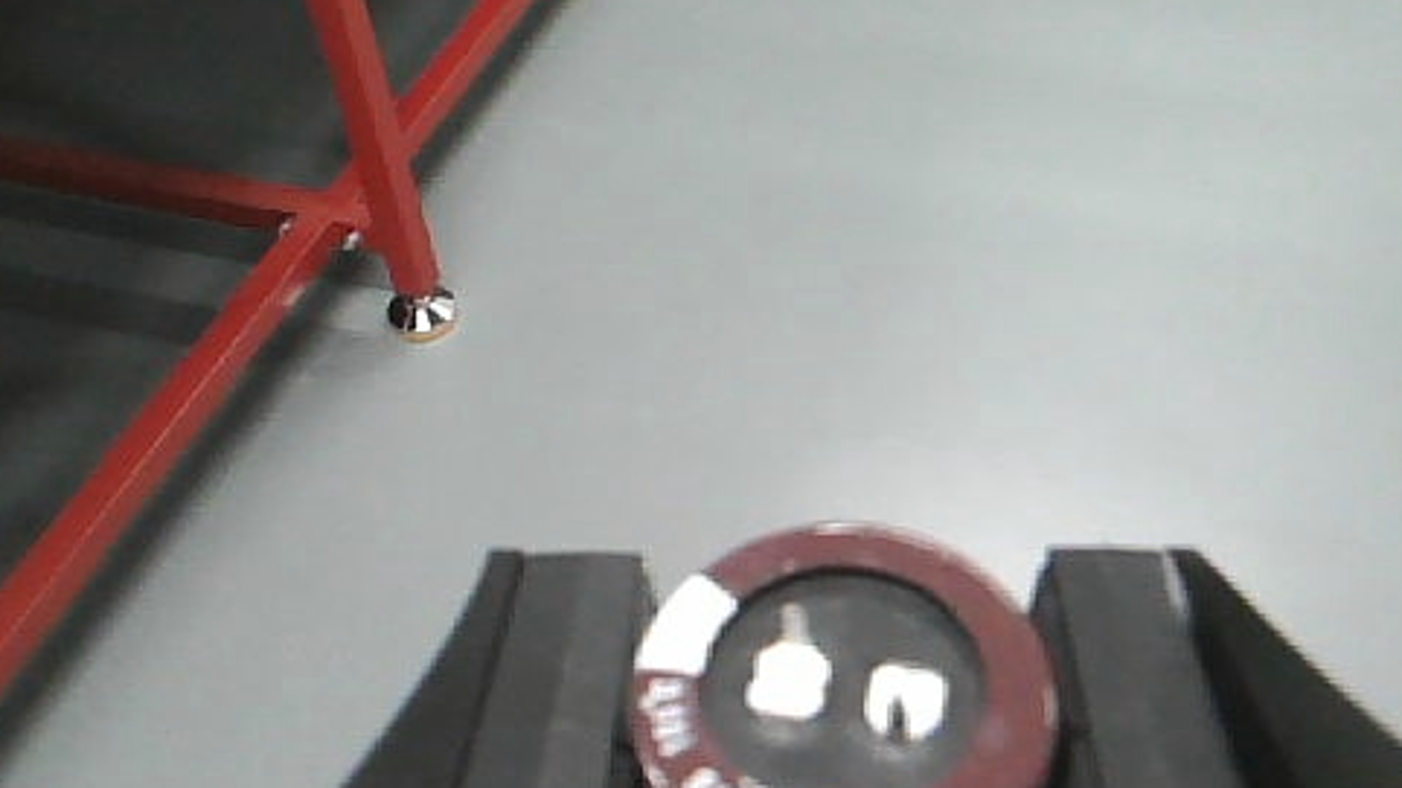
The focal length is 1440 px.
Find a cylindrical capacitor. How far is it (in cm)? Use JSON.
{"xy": [844, 696], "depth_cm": 10.9}
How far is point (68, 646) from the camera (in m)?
1.336
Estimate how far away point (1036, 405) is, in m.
1.558
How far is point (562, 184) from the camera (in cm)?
180.0
